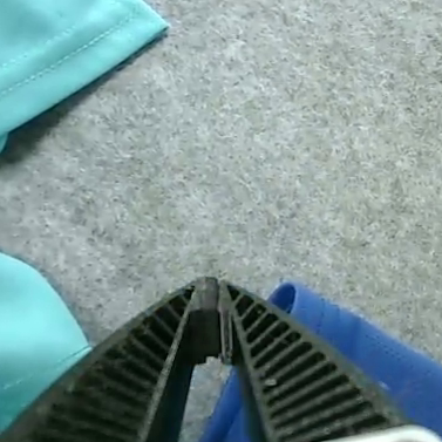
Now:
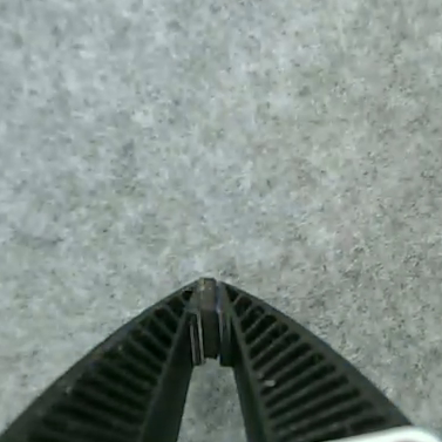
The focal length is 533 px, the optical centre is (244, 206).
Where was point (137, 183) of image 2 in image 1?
[406, 205]
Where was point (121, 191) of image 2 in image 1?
[397, 210]
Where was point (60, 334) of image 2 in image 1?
[377, 311]
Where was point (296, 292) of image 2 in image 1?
out of view
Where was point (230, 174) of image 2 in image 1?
out of view
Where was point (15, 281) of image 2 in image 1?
[344, 272]
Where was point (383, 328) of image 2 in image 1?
out of view
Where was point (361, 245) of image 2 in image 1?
out of view
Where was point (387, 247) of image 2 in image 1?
out of view
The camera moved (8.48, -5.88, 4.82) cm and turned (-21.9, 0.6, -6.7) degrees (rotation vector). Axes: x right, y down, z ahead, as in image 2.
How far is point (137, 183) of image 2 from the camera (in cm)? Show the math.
In image 1: (406, 205)
Lens distortion: small
Corrected for the turn = (406, 205) rotated by (21.9, -0.6, 6.7) degrees = (423, 12)
Shift in x = 423 - 137 = 286 px
Pixels from centre = 423 - 244 = 179 px
Depth = (focal length * move right - pixels from centre * move ahead) / shift = (533 * 8.48 - 179 * 4.82) / 286 = (4519.84 - 862.78) / 286 = 3657.06 / 286 = 12.8 cm
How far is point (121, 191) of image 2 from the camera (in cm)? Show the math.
In image 1: (397, 210)
Lens distortion: small
Corrected for the turn = (397, 210) rotated by (21.9, -0.6, 6.7) degrees = (412, 17)
Shift in x = 412 - 121 = 291 px
Pixels from centre = 412 - 244 = 168 px
Depth = (focal length * move right - pixels from centre * move ahead) / shift = (533 * 8.48 - 168 * 4.82) / 291 = (4519.84 - 809.76) / 291 = 3710.08 / 291 = 12.7 cm
